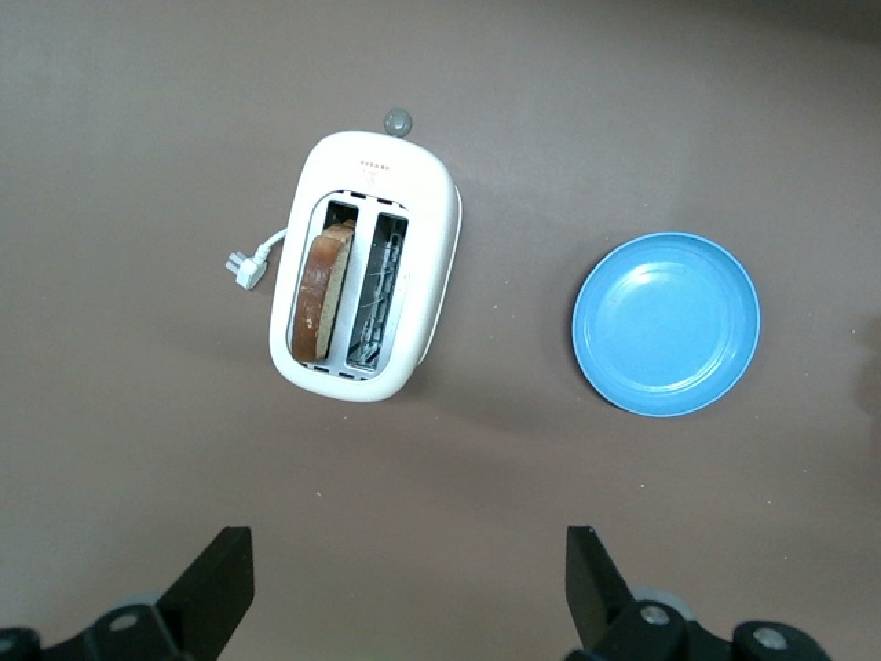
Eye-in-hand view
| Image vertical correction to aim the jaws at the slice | up |
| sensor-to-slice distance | 37.8 centimetres |
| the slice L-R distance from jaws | 7.9 centimetres left |
